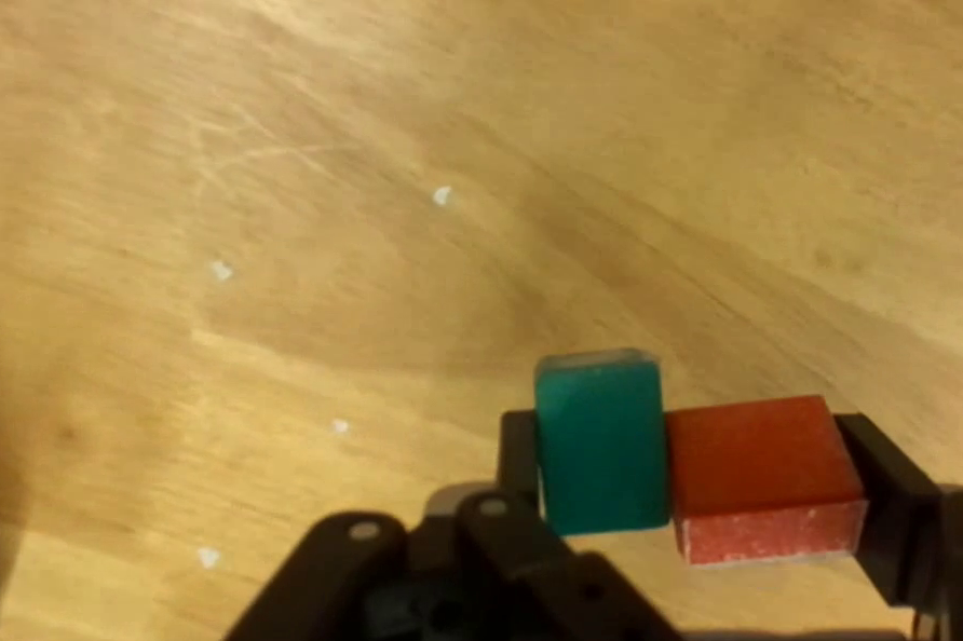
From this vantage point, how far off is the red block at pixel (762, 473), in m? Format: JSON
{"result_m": 0.150}
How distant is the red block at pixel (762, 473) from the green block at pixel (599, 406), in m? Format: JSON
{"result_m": 0.034}
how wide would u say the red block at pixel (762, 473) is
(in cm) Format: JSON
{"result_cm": 3.4}
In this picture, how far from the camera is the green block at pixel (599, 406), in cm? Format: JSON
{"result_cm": 15.8}
